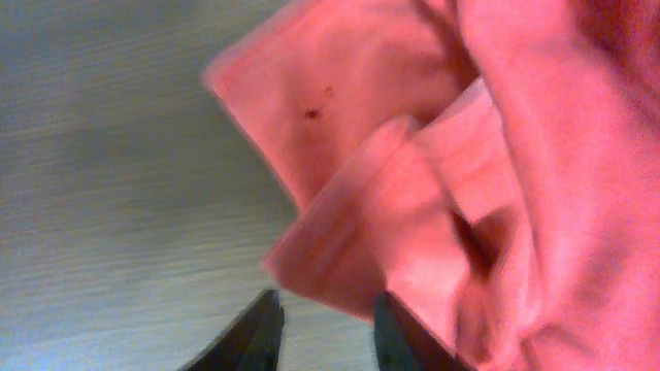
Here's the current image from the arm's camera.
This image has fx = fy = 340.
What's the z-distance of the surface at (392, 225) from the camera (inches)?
I'd say 5.3 in.

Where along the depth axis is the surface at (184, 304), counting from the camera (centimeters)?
Close to 15.1 cm.

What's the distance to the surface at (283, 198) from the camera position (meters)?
Its depth is about 0.147 m.

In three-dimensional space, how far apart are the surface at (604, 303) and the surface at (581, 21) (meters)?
roughly 0.113 m

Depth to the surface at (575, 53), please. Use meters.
0.133 m, roughly.

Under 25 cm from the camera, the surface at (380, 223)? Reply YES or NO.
YES

